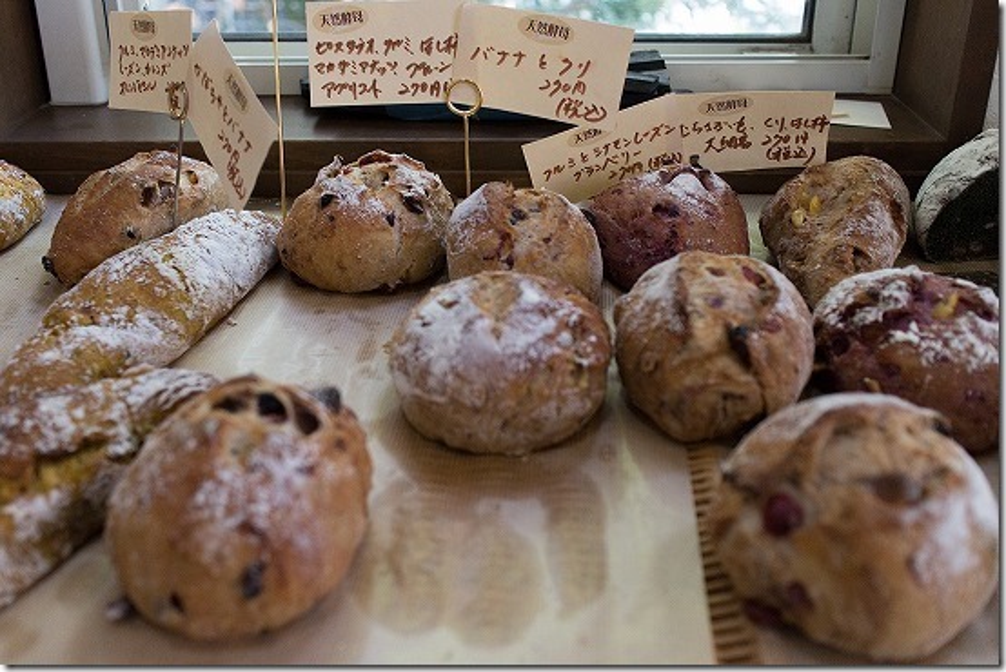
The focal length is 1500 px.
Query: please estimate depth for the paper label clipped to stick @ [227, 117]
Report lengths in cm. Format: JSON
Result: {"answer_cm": 81.2}
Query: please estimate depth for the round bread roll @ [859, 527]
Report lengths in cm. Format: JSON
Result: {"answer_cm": 52.4}
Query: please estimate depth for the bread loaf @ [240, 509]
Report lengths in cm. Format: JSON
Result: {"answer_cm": 53.5}
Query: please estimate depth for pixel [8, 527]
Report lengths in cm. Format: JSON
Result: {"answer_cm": 57.2}
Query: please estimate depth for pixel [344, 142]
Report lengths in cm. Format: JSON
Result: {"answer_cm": 95.1}
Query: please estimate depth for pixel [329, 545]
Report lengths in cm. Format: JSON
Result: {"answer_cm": 55.2}
